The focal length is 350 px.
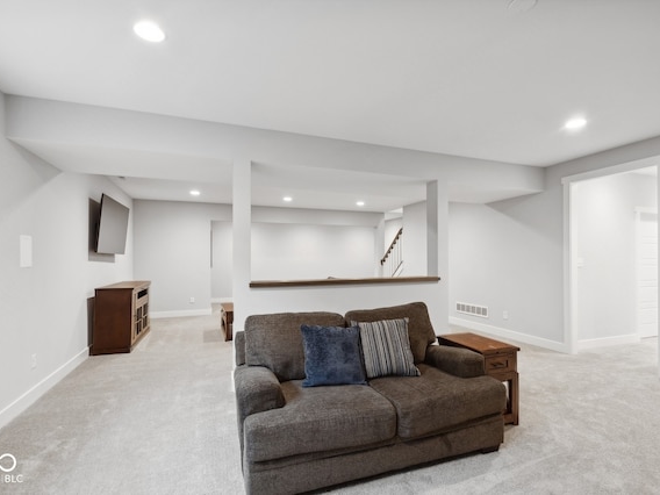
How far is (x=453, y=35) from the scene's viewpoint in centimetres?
203

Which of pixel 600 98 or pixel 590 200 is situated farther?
pixel 590 200

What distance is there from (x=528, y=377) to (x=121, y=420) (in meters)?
3.83

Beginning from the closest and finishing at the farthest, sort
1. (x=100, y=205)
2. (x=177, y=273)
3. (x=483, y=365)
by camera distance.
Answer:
1. (x=483, y=365)
2. (x=100, y=205)
3. (x=177, y=273)

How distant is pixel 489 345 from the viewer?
2689 millimetres

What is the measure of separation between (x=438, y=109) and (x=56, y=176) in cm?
380

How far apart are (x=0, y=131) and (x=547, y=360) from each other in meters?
5.86

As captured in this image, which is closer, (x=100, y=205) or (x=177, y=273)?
(x=100, y=205)

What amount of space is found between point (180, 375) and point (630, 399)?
432 centimetres

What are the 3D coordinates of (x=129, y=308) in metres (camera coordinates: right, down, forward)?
(-2.66, 0.81, 4.60)

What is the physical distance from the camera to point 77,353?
408 centimetres

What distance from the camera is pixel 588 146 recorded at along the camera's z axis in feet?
13.4

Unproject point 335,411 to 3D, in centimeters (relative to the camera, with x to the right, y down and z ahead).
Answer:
(3, 89, 188)

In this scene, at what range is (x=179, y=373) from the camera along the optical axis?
150 inches

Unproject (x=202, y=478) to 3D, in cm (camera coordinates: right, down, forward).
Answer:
(-74, 133, 201)

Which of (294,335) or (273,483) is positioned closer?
(273,483)

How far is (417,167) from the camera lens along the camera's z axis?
4.19 m

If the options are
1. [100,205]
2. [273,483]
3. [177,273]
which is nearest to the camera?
[273,483]

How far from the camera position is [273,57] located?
89.5 inches

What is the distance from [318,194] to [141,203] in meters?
3.70

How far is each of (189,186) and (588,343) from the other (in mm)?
6380

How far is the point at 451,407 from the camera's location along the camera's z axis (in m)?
2.07

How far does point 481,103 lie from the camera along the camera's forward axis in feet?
9.68
